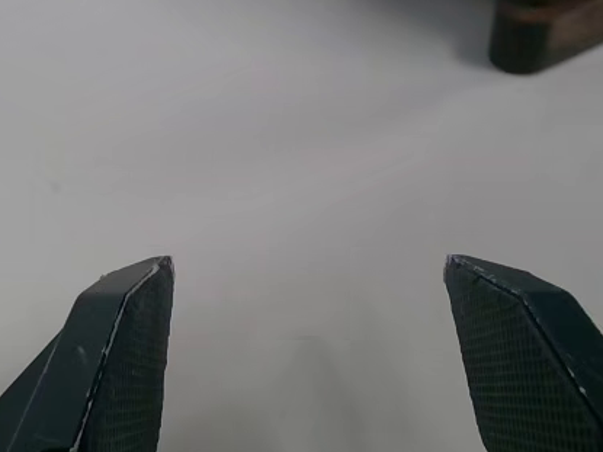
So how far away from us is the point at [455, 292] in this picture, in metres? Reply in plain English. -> The z-distance from the camera to the point at [455, 292] is 0.101 metres.
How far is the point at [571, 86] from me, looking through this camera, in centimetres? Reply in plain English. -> Relative to the camera, the point at [571, 86] sits at a depth of 19.8 centimetres.
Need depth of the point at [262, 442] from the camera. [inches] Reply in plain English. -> Along the camera's viewing axis, the point at [262, 442] is 4.5 inches out.
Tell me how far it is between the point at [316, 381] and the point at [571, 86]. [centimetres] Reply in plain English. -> Measured in 3D, the distance from the point at [316, 381] to the point at [571, 86] is 14.0 centimetres.
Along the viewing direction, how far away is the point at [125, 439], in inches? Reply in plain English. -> From the viewpoint of this photo, the point at [125, 439] is 2.7 inches away.
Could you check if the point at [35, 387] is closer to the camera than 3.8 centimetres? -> Nope
